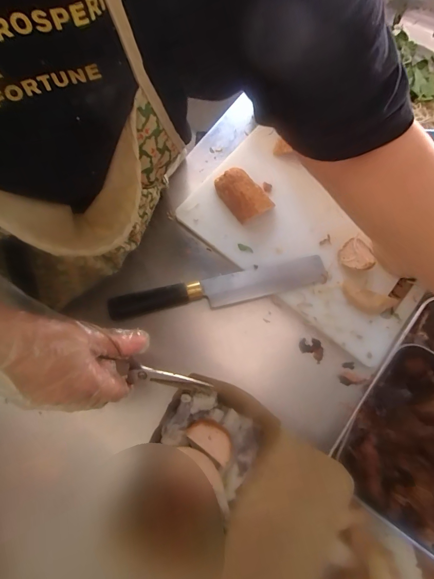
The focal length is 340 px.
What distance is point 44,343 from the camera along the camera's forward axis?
1.009ft

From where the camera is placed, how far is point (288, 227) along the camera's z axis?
1.666 feet

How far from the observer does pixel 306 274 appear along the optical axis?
486 millimetres

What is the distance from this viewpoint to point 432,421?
419mm

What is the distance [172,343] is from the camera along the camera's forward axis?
1.520 feet

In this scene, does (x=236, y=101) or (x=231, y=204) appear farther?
(x=236, y=101)

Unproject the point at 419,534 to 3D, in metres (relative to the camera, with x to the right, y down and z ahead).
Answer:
(0.216, 0.262, 0.363)

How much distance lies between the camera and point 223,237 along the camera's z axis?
493 mm

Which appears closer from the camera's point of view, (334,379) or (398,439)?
(398,439)

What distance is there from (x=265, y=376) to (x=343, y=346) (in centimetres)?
11.2

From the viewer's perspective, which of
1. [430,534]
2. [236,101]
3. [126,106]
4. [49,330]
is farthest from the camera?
[236,101]

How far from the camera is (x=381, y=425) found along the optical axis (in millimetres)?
421

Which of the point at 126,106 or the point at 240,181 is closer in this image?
the point at 126,106

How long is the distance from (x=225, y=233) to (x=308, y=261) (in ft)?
0.42

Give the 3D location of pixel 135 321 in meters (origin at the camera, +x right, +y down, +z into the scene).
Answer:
(-0.110, 0.043, 0.459)

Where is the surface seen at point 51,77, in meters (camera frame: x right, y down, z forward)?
(-0.094, -0.120, 0.191)

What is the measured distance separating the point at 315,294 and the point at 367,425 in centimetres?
17.7

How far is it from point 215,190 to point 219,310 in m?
0.18

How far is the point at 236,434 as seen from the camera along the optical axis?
412mm

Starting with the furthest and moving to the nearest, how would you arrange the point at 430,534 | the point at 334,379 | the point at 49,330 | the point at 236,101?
the point at 236,101
the point at 334,379
the point at 430,534
the point at 49,330

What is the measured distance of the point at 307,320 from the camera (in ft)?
1.53

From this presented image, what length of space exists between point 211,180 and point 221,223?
3.11 inches
